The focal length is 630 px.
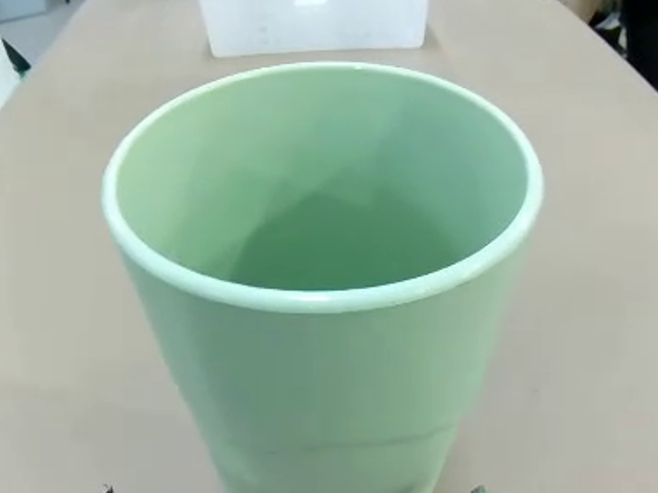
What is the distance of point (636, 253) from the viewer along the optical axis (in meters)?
0.339

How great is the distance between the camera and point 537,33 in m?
0.597

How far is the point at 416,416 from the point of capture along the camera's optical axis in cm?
12.2

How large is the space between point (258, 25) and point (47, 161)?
0.719ft

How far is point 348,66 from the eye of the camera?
15.4 centimetres

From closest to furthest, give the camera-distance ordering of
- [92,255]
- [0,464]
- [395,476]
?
[395,476]
[0,464]
[92,255]

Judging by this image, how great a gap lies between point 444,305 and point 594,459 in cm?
18.5

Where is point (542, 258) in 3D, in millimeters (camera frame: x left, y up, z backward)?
(-118, -5, -336)

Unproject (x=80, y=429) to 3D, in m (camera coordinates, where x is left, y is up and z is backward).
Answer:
(0.111, -0.080, -0.256)

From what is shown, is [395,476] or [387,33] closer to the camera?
[395,476]

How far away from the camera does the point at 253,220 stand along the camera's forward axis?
174 mm

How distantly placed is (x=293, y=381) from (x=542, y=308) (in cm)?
23.1

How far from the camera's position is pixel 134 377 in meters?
0.279

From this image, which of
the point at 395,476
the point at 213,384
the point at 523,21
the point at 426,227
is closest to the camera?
the point at 213,384

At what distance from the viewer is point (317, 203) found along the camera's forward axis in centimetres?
17.7

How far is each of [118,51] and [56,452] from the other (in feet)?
1.508

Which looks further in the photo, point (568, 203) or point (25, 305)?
point (568, 203)

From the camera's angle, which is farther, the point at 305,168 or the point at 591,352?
the point at 591,352

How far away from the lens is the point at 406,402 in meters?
0.116

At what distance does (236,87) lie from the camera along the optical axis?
15.2 centimetres

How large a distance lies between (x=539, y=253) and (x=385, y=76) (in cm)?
21.8

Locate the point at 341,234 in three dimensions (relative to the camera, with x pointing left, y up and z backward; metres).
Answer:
(-0.004, 0.004, -0.182)
